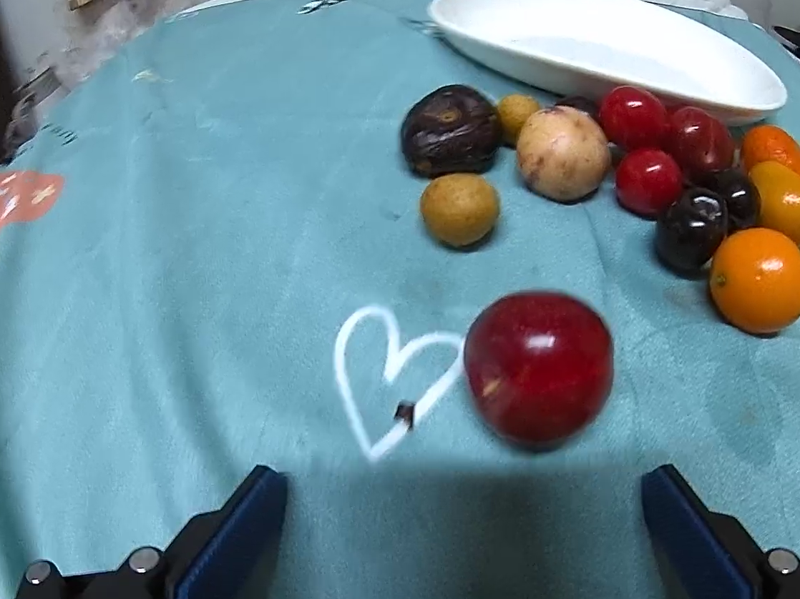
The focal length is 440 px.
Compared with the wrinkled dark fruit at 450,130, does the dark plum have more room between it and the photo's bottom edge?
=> no
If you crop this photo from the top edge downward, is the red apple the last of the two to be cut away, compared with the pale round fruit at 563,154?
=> yes
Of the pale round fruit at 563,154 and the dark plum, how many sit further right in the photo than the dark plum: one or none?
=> none
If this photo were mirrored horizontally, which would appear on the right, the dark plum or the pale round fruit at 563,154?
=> the pale round fruit
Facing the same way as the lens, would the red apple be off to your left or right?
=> right
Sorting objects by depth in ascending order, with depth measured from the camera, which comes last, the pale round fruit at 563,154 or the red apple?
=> the pale round fruit
